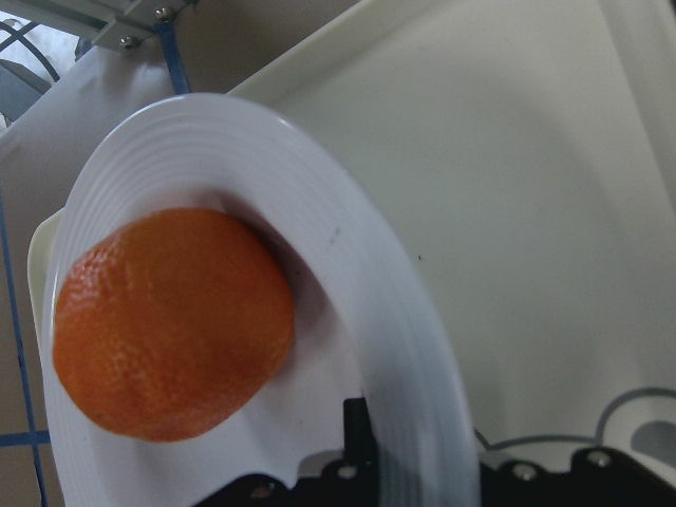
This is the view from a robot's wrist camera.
[INFO] left or right from the fingertips to the orange: left
[INFO] alignment offset from the gripper's centerline to the plate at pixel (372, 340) (mm): left: 4, up: 42
[INFO] measured depth of the plate (mm): 117
